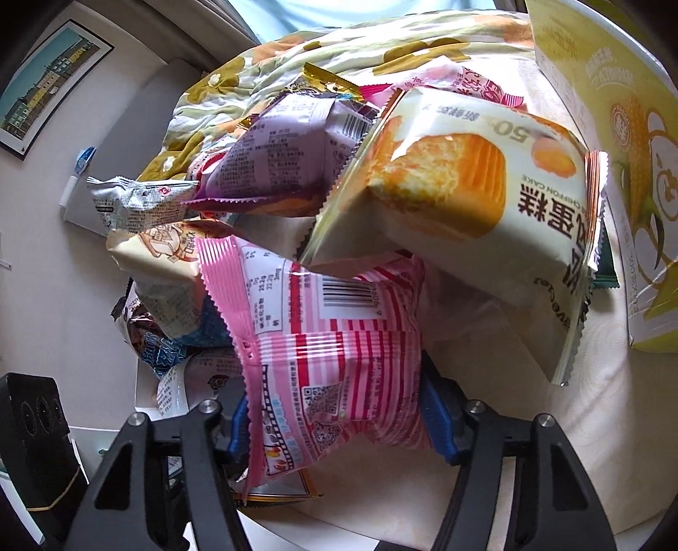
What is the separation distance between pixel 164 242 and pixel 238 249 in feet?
0.15

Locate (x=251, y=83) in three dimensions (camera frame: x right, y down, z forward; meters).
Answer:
(-0.367, -0.846, 0.772)

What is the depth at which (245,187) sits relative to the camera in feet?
0.40

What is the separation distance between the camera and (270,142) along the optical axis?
110 millimetres

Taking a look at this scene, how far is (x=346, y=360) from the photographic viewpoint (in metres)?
0.09

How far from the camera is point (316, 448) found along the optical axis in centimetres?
8.6

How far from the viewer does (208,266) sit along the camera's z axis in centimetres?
9.4

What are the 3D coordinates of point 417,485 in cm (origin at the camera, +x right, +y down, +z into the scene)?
(4.1, 10.6, 10.7)

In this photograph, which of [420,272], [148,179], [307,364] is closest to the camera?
[307,364]

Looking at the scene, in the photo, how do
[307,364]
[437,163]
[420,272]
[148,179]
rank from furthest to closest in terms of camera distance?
[148,179]
[420,272]
[307,364]
[437,163]

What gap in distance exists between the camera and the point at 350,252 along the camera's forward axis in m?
0.09

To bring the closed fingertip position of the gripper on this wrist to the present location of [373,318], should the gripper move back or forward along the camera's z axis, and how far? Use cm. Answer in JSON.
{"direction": "back", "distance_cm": 3.4}

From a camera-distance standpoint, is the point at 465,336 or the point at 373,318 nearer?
the point at 373,318

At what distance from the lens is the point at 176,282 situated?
10.7 centimetres

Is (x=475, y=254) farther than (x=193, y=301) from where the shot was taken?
No

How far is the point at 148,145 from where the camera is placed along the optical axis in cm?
78.7

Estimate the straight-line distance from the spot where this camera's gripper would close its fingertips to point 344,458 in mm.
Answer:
63

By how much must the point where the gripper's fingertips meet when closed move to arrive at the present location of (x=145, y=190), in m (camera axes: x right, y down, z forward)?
(-0.160, -0.118, 0.027)

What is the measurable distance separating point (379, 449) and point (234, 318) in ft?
0.34

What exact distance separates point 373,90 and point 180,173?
88.3 cm

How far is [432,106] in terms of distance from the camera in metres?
0.07

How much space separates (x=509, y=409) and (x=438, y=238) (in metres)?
0.10

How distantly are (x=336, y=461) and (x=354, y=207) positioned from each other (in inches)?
5.48

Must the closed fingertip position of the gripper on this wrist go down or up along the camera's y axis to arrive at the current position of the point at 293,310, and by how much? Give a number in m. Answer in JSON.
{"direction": "up", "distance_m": 0.029}

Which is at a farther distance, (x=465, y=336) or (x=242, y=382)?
(x=465, y=336)

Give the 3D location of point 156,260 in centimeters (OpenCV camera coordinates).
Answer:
(-8.7, -1.4, 10.0)

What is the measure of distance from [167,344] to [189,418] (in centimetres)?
12.7
